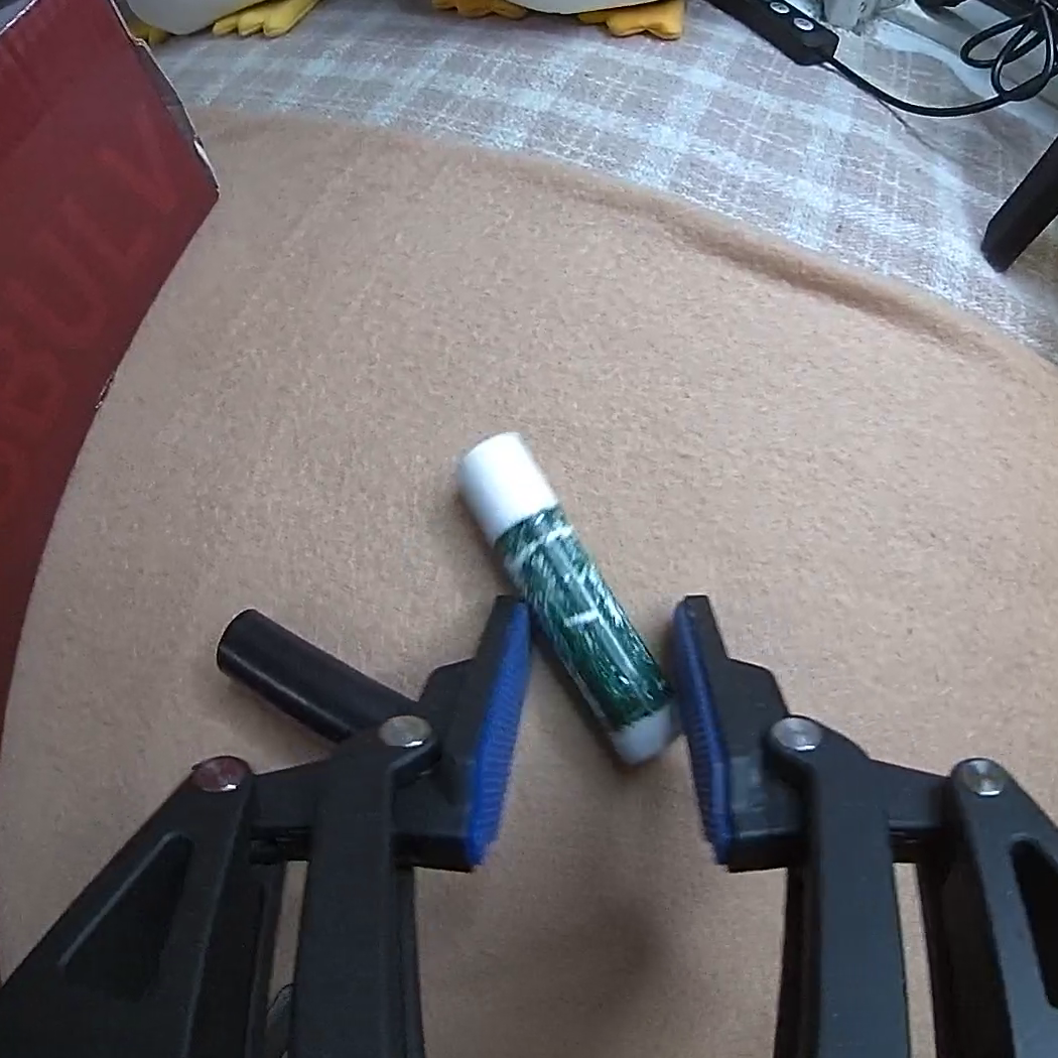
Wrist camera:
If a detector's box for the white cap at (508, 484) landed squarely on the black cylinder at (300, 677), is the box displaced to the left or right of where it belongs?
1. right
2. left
2. left
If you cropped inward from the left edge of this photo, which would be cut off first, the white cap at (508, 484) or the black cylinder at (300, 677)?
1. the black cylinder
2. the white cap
1. the black cylinder
